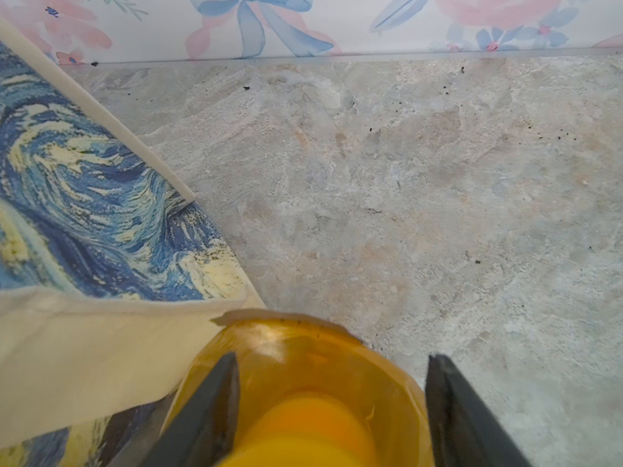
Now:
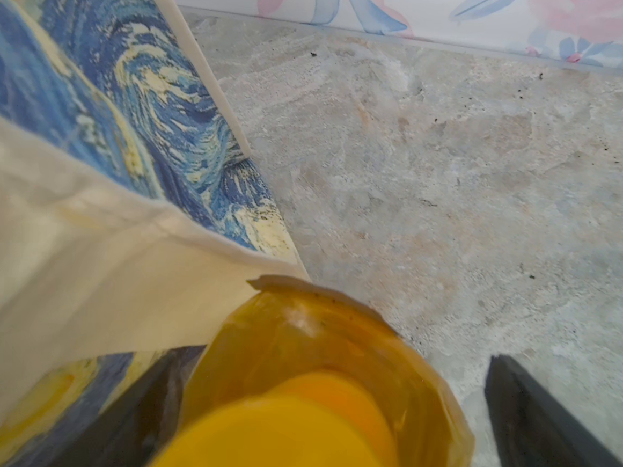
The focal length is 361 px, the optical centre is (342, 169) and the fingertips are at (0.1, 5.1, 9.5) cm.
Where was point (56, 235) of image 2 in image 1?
out of view
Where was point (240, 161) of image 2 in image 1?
[185, 206]
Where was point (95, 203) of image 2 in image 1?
out of view
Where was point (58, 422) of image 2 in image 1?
out of view
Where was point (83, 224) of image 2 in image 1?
out of view
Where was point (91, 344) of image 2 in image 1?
[7, 433]
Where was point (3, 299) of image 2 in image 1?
out of view
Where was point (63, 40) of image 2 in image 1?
out of view
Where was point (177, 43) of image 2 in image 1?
[83, 113]
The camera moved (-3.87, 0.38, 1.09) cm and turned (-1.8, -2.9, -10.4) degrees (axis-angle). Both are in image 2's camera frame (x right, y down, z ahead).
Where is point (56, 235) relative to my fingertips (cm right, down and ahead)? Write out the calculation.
Match in image 1: out of view, so can't triangulate
Depth ≈ 7.8 cm
Right of the camera = (x - centre x) * depth / focal length = (56 - 342) * 7.8 / 361 = -6.2 cm
Down from the camera = (y - centre y) * depth / focal length = (235 - 169) * 7.8 / 361 = 1.4 cm
From the fingertips = (right, down, depth) - fingertips = (-6.2, 1.4, 7.8) - (0.1, 5.1, 9.5) = (-6.3, -3.7, -1.7) cm
Between the fingers? no
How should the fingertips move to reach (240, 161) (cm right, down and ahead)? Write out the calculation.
Match in image 1: (185, 206)
Lens distortion: small
With the camera's turn undone = (185, 206) rotated by (1.8, 2.9, 10.4) degrees = (203, 167)
Disparity in x = 203 - 240 = -37 px
Pixels from centre = 203 - 342 = -139 px
Depth = (focal length * move right - pixels from centre * move ahead) / disparity = (361 * (-3.87) - (-139) * 1.09) / (-37) = (-1397.07 - (-151.51)) / (-37) = -1245.56 / (-37) = 33.7 cm
Right of the camera = (x - centre x) * depth / focal length = (240 - 342) * 33.7 / 361 = -9.5 cm
Down from the camera = (y - centre y) * depth / focal length = (161 - 169) * 33.7 / 361 = -0.7 cm
From the fingertips = (right, down, depth) - fingertips = (-9.5, -0.7, 33.7) - (0.1, 5.1, 9.5) = (-9.6, -5.8, 24.2) cm
Between the fingers? no
